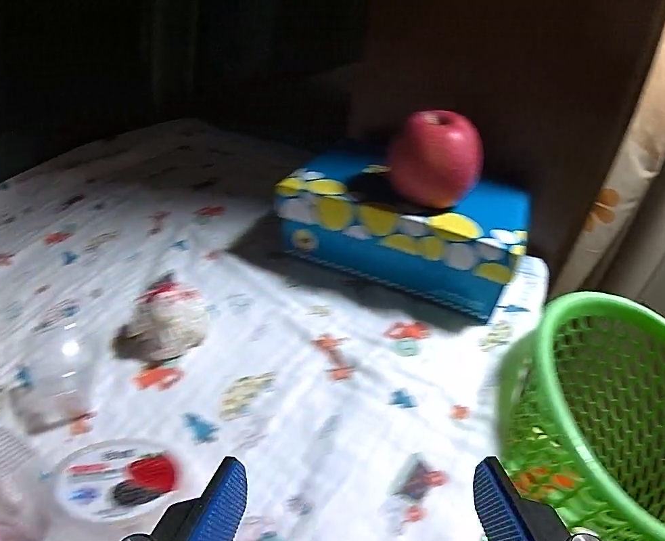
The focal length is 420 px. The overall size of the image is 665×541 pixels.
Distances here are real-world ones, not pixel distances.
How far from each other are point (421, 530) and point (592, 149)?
1.320 feet

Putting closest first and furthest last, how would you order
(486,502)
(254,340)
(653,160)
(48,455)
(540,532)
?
1. (540,532)
2. (486,502)
3. (48,455)
4. (254,340)
5. (653,160)

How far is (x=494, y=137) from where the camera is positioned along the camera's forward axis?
1.398ft

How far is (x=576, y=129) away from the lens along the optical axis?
372mm

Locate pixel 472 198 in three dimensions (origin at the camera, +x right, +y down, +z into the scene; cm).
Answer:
(13.3, -7.4, 38.7)

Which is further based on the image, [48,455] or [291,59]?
[291,59]

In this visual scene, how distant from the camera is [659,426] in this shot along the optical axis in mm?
340

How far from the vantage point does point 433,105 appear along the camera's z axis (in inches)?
17.57

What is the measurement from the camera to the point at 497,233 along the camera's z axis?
336 millimetres

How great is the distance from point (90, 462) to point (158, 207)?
1.212 feet

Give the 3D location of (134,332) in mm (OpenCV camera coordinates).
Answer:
(-156, 43, 301)

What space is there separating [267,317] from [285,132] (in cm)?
47.3

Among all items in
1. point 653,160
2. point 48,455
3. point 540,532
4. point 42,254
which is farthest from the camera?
point 653,160

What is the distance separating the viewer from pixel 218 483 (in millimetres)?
93

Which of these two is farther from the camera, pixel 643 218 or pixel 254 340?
pixel 643 218

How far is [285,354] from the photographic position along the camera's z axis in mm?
325

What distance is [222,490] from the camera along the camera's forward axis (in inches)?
3.63

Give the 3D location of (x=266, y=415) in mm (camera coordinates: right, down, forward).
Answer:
(-48, 100, 278)

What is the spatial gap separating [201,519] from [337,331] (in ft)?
0.903

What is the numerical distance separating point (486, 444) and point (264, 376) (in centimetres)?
17.3

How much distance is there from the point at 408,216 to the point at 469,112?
0.594 feet

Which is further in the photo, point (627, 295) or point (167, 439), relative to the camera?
point (627, 295)

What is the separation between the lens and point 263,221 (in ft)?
1.587
